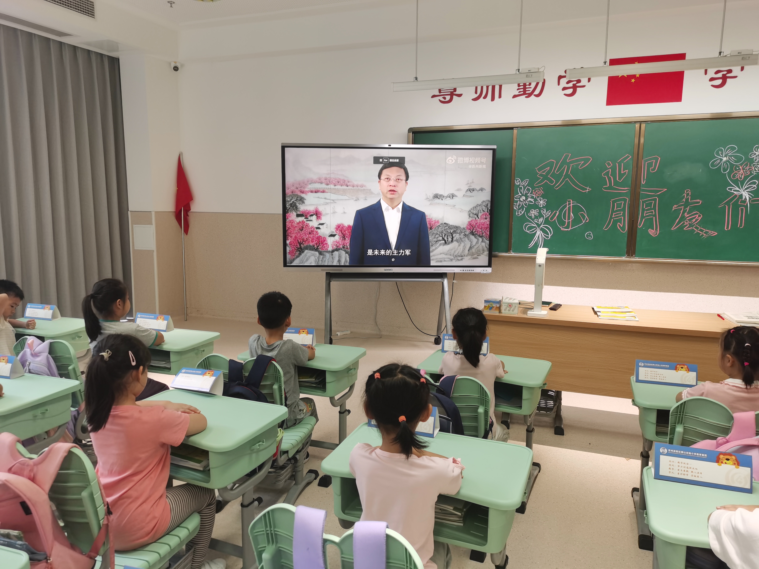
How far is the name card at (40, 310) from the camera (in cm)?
411.8
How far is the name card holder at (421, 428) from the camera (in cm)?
215.3
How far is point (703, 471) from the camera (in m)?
1.697
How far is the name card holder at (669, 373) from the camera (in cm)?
263.4
